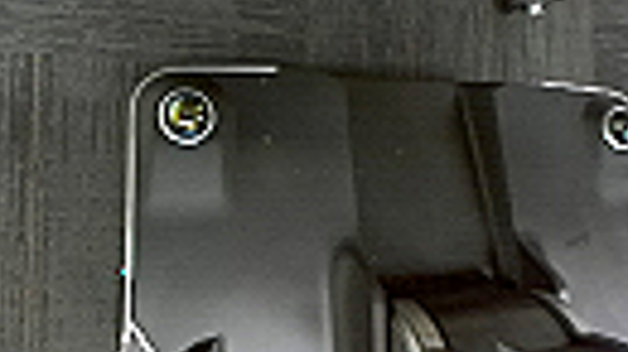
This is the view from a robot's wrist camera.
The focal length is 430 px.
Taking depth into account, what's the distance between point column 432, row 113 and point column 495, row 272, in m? Approximately 0.202 m.
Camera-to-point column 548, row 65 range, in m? The depth is 0.909 m.
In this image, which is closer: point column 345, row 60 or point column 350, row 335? That's point column 350, row 335.
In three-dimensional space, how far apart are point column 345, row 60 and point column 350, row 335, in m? 0.501 m or so.
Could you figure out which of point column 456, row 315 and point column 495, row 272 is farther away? point column 495, row 272
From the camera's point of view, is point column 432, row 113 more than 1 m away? no
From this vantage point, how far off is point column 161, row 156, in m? Close to 0.400 m.
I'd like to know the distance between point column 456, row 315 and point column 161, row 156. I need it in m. Somewhere around 0.302 m.
